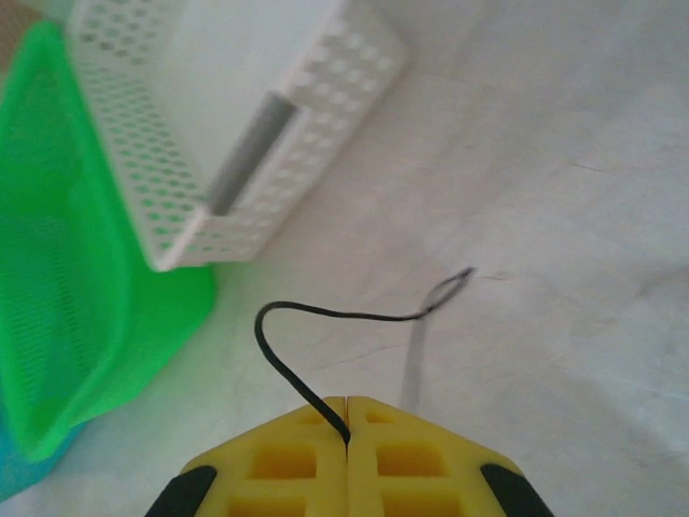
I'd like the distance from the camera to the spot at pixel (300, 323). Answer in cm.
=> 30.8 centimetres
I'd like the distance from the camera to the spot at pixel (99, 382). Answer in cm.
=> 29.3 centimetres
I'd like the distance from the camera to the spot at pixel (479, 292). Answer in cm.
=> 23.0 centimetres
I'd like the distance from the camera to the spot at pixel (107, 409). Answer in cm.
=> 38.4 centimetres
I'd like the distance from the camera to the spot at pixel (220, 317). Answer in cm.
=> 36.5 centimetres
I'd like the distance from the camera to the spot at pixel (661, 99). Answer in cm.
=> 18.5 centimetres
